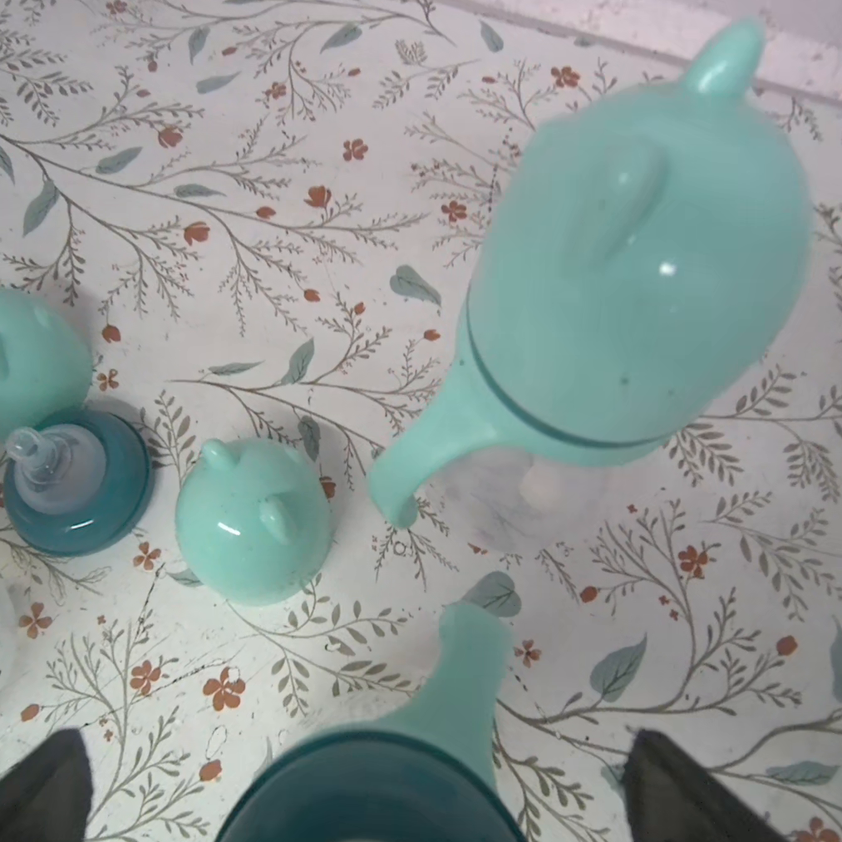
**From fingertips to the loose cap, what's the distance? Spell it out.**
twenty-four centimetres

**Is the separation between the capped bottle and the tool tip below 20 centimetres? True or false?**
true

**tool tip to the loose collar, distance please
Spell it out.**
twenty centimetres

